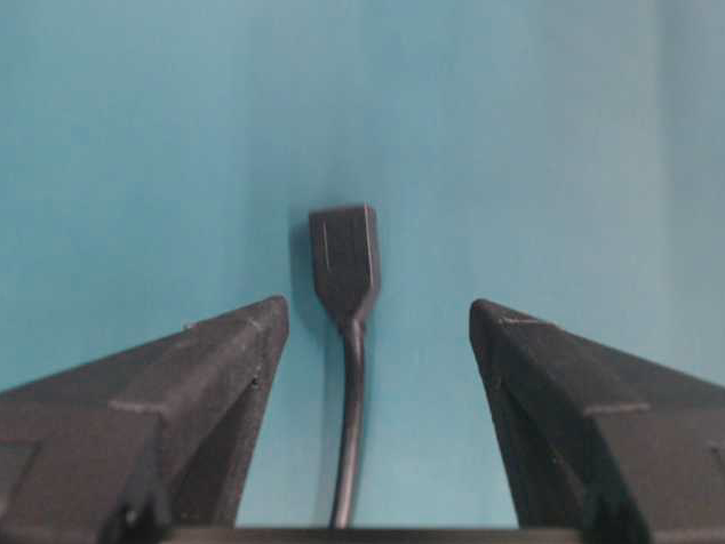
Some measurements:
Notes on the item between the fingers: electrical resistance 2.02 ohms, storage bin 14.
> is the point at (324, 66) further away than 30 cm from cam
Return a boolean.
False
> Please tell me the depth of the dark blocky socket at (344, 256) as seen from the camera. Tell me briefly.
It's about 20.4 cm away.
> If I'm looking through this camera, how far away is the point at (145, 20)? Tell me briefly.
Approximately 22.2 cm.
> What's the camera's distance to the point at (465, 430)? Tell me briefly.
Roughly 21.2 cm.
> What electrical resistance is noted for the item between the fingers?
2.02 ohms
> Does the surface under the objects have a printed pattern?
No, it looks plain, with only soft changes in shade.
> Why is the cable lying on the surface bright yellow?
The cable isn't yellow; it is dark, close to black.
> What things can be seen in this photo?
A dark cable with a blocky connector end, two dark gripper fingers and a blue surface are in view.
